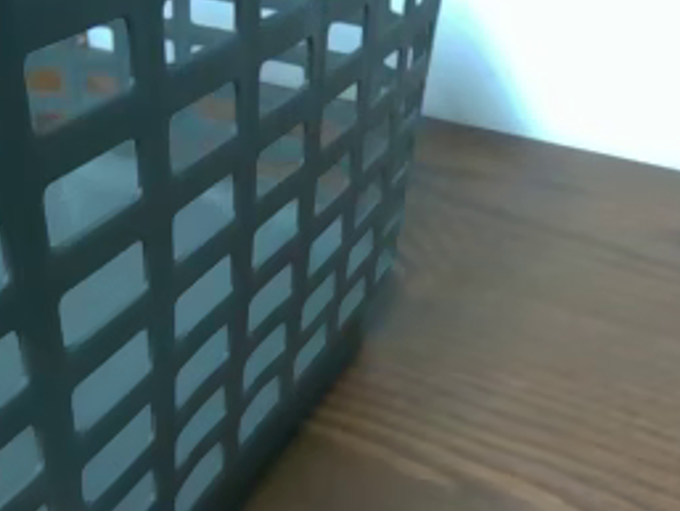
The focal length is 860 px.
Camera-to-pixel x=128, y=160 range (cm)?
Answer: Approximately 18.6 cm
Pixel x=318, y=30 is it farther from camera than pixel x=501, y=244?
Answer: No
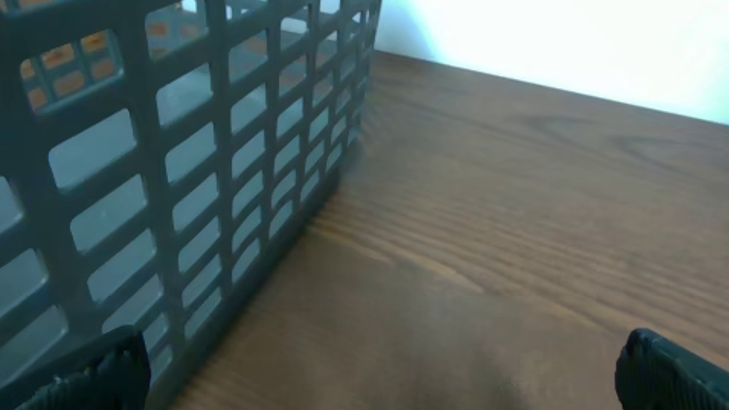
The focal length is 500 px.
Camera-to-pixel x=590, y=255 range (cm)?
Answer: Approximately 35.7 cm
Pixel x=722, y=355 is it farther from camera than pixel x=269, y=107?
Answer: Yes
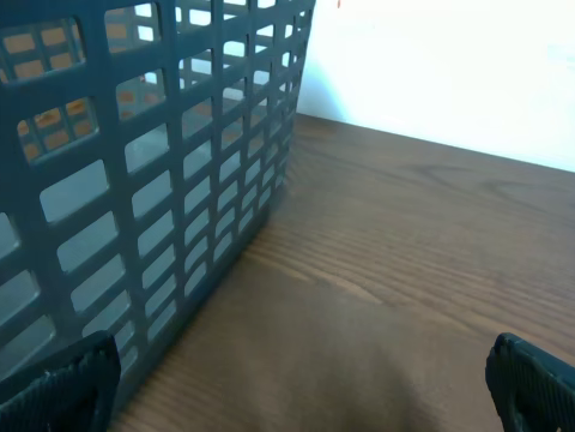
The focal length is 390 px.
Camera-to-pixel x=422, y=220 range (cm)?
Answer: Approximately 42.2 cm
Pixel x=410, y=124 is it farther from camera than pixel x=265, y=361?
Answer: Yes
